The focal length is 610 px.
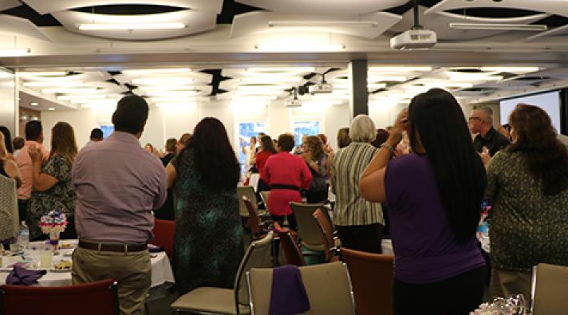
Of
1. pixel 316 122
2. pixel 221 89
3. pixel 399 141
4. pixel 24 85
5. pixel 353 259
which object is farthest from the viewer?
pixel 316 122

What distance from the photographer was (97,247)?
3002 millimetres

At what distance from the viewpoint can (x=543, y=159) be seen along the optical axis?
2981mm

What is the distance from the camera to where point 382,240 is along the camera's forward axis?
5023 mm

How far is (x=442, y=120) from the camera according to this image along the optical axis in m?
2.26

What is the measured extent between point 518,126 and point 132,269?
6.75 feet

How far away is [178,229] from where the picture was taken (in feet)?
12.7

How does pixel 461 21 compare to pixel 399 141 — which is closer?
pixel 399 141

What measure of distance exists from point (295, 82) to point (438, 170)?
45.3 ft

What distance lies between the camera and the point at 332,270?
111 inches

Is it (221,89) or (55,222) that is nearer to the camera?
(55,222)

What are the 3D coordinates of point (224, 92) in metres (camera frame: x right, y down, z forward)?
(-1.83, -1.99, 18.73)

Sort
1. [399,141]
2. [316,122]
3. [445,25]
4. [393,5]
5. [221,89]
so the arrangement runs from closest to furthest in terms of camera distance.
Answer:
1. [399,141]
2. [393,5]
3. [445,25]
4. [221,89]
5. [316,122]

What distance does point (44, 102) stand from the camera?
17.3m

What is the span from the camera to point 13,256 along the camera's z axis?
3964 millimetres

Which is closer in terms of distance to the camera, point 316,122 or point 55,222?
point 55,222

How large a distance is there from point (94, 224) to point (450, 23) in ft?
25.4

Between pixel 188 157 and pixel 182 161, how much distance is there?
50 mm

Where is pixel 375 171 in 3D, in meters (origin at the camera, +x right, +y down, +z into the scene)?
(0.37, 0.06, 2.50)

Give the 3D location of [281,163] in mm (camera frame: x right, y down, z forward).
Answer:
(-35, 76, 7337)

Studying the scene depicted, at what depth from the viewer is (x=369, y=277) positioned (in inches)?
134

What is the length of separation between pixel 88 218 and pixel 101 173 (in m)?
0.24

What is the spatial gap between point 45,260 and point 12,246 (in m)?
0.57
